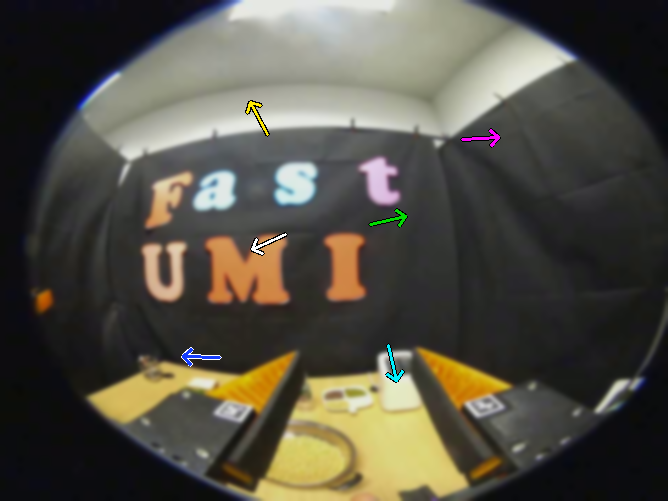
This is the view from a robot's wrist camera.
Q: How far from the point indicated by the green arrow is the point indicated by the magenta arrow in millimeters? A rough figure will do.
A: 657
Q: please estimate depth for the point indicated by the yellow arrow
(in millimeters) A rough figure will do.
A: 1733
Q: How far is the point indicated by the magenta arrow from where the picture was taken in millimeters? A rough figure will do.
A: 672
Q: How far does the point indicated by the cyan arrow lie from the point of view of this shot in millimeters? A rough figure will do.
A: 477
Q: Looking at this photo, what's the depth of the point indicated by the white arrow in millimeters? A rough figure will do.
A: 902
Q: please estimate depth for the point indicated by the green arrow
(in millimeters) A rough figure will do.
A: 1019
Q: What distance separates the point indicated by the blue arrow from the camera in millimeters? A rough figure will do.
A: 777
